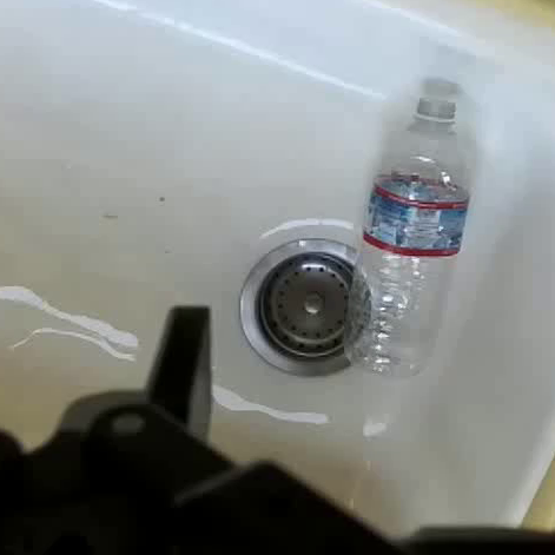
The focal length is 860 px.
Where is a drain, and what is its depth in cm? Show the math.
Location: (297, 289)
Edge pixels: (241, 303), (348, 309)
Size in pixels = sqrt((348 - 241)^2 + (309 - 303)^2) = 107 px
True size: about 8.1 cm
Distance from the camera = focal length * true size / size in pixels = 860 * 8.1 / 107 = 65.1 cm
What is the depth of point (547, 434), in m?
0.522
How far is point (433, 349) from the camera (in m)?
0.633
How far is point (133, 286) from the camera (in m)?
0.646
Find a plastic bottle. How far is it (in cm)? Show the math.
Location: (417, 200)
Edge pixels: (387, 374), (440, 80)
Size in pixels = sqrt((440 - 387)^2 + (374 - 80)^2) = 299 px
True size: about 21.5 cm
Distance from the camera = focal length * true size / size in pixels = 860 * 21.5 / 299 = 61.8 cm
